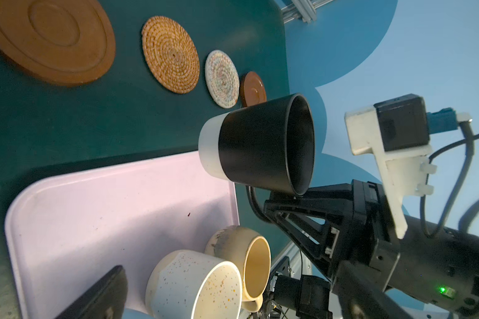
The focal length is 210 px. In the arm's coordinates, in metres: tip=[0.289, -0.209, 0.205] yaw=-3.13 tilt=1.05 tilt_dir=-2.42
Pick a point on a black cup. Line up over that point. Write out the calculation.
Black cup: at (259, 143)
Going straight down, the gripper lands at: (75, 225)
Error right in the image ≈ 0.075 m
Error up in the image ≈ 0.068 m
Image right, in the arm's axes = (cos(yaw), sin(yaw)) = (cos(-3.13), sin(-3.13)) = (-1.000, -0.012)
Image up, in the arm's axes = (-sin(yaw), cos(yaw)) = (0.012, -1.000)
Move = error right × image right + error up × image up = 0.075 × (-1.000, -0.012) + 0.068 × (0.012, -1.000) = (-0.074, -0.069) m
Target = tip + move = (0.289, -0.209) + (-0.074, -0.069) = (0.215, -0.278) m
Distance to move = √((-0.074)² + (-0.069)²) = 0.101 m
Lined up before the move (within 0.02 m)? 0.101 ≥ 0.02, so no
